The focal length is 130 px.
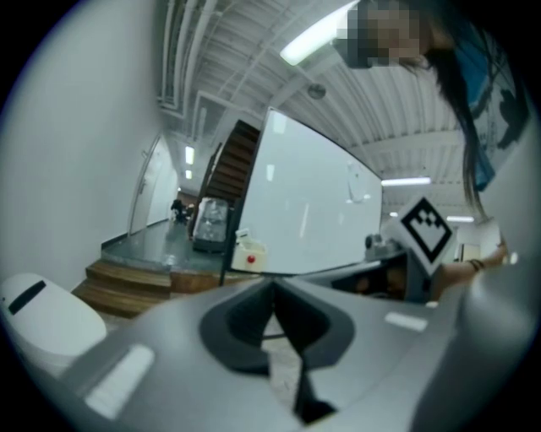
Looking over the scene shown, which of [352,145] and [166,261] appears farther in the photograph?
[352,145]

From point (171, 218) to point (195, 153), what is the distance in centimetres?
232.1

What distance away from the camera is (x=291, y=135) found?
26.21 inches

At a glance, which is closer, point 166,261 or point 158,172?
point 166,261

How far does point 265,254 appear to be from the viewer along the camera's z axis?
1.623 ft

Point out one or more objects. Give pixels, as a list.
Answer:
- ribbed ceiling (253, 51)

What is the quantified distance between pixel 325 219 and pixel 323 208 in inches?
2.64

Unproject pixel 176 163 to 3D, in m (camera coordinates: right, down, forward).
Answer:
(-3.094, -1.710, 3.390)

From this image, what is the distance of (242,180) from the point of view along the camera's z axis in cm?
316.8

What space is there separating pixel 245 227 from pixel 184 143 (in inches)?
142.00

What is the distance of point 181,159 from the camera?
3443mm

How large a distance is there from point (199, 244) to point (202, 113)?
2.453 metres

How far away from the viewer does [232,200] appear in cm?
343.2

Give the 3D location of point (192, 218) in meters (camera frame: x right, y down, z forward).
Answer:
(-2.082, 0.083, 3.024)

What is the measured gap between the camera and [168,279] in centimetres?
115.7

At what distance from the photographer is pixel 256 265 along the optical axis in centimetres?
47.9

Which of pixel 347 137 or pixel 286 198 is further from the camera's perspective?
pixel 347 137

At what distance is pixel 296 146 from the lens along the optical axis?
67.6cm
